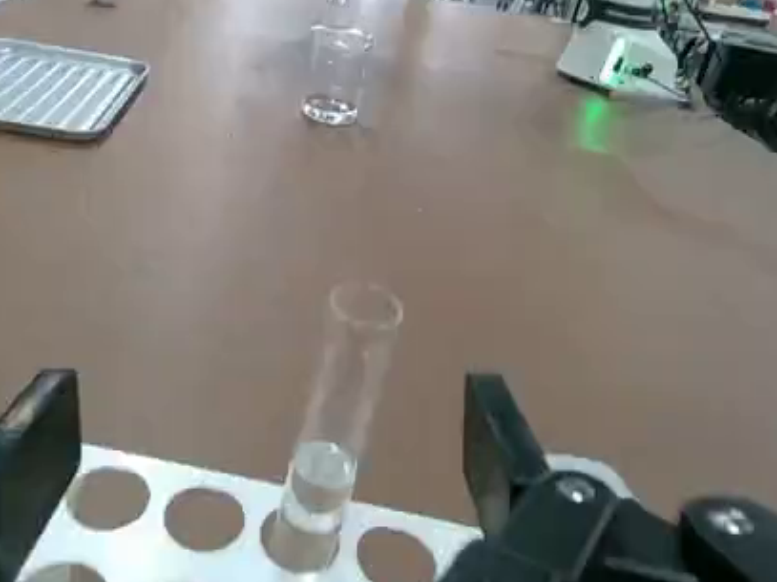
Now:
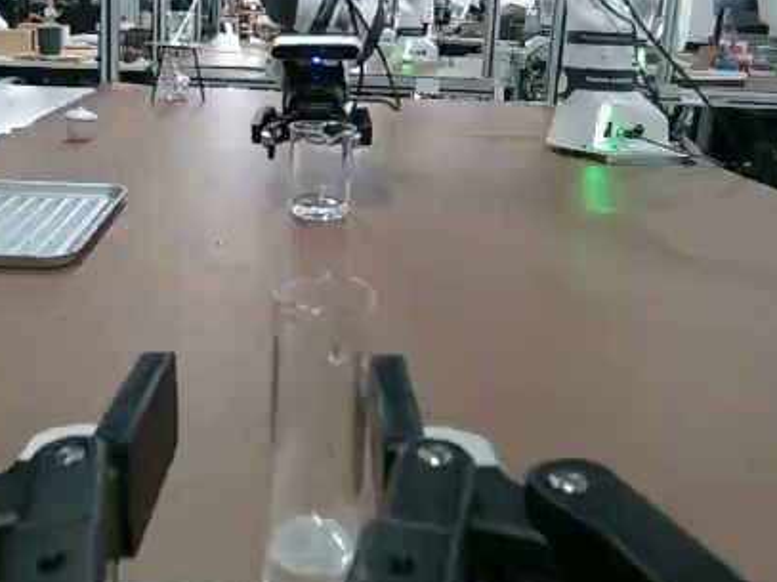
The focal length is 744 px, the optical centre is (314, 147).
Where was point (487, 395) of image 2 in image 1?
[459, 319]
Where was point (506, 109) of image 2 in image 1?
[525, 24]
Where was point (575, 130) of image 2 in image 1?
[586, 60]
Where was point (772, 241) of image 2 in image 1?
[746, 202]
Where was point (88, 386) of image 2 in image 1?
[112, 265]
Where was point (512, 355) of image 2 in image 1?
[486, 284]
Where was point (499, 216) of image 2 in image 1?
[497, 142]
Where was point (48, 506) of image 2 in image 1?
on the gripper
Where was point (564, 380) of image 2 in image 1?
[528, 313]
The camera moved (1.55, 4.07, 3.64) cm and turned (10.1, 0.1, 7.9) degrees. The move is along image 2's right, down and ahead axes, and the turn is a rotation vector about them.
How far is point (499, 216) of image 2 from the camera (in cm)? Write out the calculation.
Same point in image 1: (497, 142)
Lens distortion: small
With the camera's turn undone = (497, 142) rotated by (-10.1, -0.1, -7.9) degrees = (504, 248)
Parallax in y = 248 - 216 = 32 px
Pixels from centre = 248 - 147 = 101 px
Depth = (focal length * move down - pixels from centre * move ahead) / parallax = (744 * 4.07 - 101 * 3.64) / 32 = (3028.08 - 367.64) / 32 = 2660.44 / 32 = 83.1 cm
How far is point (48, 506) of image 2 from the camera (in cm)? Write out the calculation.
Same point in image 1: it moves with the camera, so can't triangulate
Estimated depth ≈ 9.3 cm
